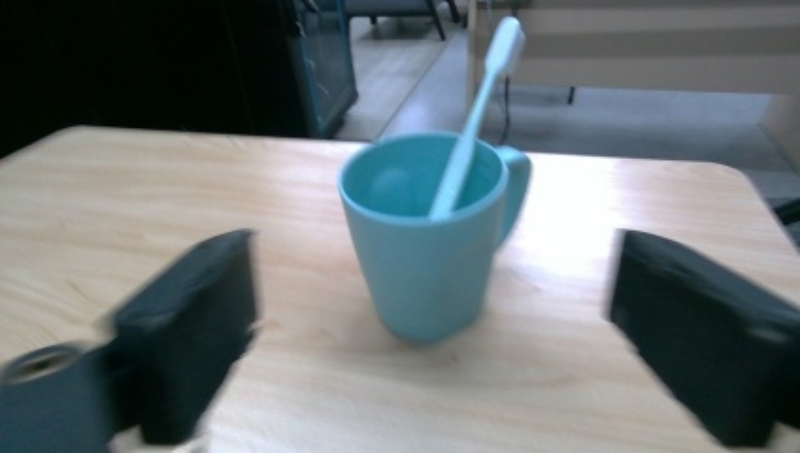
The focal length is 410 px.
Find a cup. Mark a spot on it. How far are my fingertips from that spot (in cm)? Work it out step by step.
Where the fingertips would meet: pixel (431, 250), depth: about 11.2 cm
Cup: pixel (423, 246), depth: about 18.9 cm
Forward = object depth - fingertip depth = 18.9 - 11.2 = 7.7 cm
Right of the fingertips: about 0.2 cm
Down from the fingertips: about 0.3 cm
Distance = sqrt(forward^2 + right^2 + down^2) = sqrt(7.7^2 + 0.2^2 + 0.3^2) = 7.7 cm
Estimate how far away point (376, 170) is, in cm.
24.6
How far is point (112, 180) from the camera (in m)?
0.45
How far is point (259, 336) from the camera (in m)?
0.26
